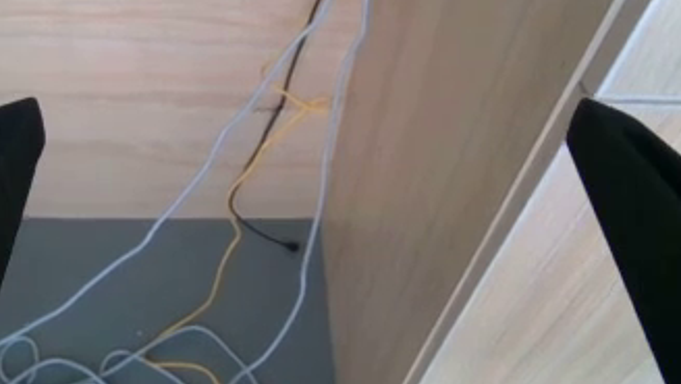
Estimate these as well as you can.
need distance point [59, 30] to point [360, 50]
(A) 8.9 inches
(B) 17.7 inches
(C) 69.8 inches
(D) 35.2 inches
B
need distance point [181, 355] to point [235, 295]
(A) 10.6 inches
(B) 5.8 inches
B
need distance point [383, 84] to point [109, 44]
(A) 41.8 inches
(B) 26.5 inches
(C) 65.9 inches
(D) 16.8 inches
D
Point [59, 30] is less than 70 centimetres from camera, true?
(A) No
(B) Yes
A
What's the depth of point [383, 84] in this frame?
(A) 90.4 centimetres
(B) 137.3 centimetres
A
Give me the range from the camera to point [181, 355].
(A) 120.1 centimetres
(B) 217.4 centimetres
A
